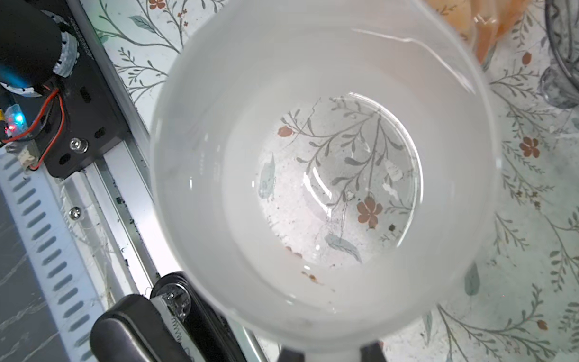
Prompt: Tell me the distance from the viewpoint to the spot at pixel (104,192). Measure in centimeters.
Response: About 28.7 cm from the camera.

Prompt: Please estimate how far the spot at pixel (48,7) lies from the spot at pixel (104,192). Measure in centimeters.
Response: Somewhere around 16.7 cm.

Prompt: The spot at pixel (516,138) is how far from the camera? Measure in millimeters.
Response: The depth is 206 mm.

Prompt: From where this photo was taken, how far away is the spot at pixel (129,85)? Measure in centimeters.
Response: Roughly 29.1 cm from the viewpoint.

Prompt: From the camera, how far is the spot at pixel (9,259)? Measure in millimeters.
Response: Around 297 mm.

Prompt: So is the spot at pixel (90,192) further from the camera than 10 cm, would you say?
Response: yes

